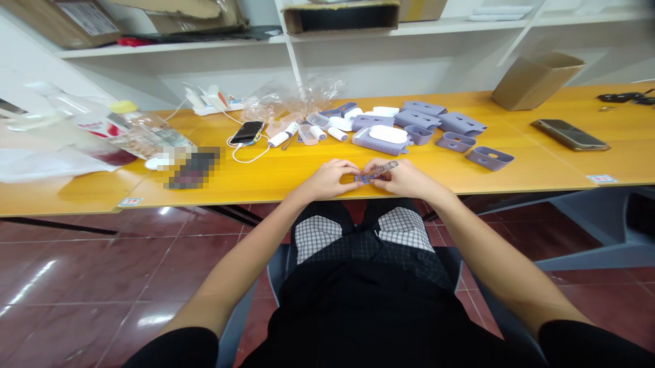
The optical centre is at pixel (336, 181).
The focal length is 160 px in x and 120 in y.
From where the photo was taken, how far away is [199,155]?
42.4cm

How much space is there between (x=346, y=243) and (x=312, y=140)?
1.242 ft

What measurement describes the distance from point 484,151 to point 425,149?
13.0 cm

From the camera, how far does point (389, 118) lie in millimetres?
474

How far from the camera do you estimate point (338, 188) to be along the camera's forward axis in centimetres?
31.7

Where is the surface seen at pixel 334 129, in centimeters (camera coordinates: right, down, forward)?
(-0.5, -19.9, 46.9)

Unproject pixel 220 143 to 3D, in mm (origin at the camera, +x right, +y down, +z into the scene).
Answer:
(-362, -160, 512)

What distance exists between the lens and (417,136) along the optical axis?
17.22 inches

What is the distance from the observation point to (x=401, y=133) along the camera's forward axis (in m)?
0.391

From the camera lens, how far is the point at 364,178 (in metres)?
0.371

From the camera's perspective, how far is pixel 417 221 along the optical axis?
47.6 centimetres

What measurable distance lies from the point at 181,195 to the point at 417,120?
0.654 m

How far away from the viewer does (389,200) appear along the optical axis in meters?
0.619

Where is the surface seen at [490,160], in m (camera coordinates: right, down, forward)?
(0.342, -0.065, 0.364)

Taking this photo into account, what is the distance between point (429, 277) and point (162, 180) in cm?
64.3

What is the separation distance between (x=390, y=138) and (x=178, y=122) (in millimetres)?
753

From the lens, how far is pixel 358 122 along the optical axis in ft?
1.540

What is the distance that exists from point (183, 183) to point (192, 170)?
0.047 meters
